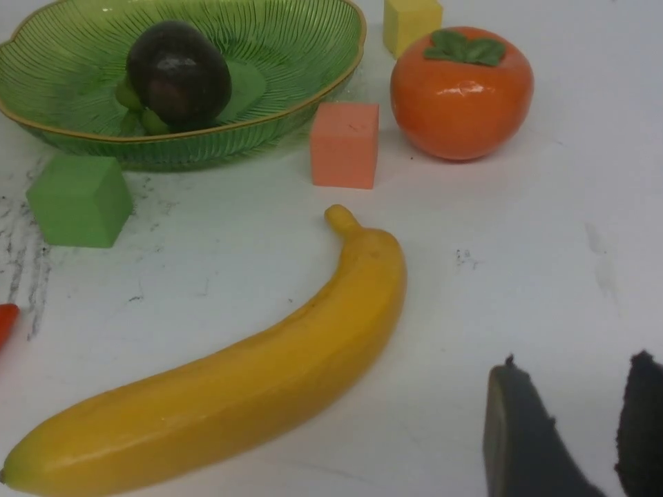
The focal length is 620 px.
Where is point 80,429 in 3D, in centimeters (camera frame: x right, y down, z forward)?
(-8.6, 6.2, 21.4)

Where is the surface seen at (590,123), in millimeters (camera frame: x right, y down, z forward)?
(161, -78, 393)

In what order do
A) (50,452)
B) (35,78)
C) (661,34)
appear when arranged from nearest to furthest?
1. (50,452)
2. (35,78)
3. (661,34)

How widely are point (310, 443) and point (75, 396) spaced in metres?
0.102

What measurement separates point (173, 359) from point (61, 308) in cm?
6.7

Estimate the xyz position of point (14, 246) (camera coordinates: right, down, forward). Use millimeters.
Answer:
(-167, -1, 333)

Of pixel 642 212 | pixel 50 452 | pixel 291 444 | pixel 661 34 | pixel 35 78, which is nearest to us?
pixel 50 452

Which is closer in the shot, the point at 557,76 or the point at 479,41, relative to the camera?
the point at 479,41

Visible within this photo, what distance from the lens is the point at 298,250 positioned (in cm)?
32.1

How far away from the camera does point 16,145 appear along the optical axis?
0.406m

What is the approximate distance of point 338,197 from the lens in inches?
13.82

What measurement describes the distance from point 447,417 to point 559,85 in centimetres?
27.6

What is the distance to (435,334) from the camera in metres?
0.276

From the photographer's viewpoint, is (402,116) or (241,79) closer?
(402,116)

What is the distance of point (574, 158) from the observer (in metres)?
0.367

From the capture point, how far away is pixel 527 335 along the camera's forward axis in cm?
27.3

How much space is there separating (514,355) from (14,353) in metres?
0.219

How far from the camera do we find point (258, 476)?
23.1 cm

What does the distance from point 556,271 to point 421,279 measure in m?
0.064

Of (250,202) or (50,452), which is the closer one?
(50,452)

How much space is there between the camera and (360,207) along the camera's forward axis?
0.343 meters

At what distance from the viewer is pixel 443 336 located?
0.901 feet

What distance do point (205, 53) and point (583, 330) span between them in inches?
10.08
